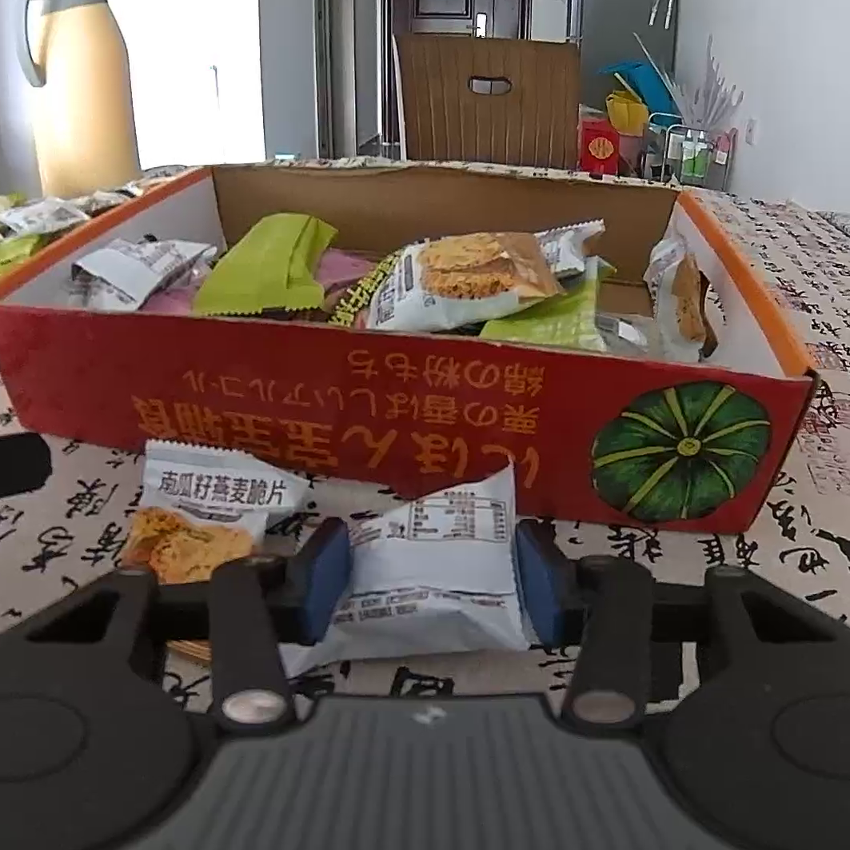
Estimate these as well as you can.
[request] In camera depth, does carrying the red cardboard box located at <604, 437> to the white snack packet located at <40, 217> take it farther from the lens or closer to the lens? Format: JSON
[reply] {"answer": "farther"}
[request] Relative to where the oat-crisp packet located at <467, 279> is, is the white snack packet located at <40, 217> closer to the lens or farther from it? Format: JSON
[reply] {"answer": "farther"}
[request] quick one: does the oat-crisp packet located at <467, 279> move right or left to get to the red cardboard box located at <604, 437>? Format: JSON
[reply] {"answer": "right"}
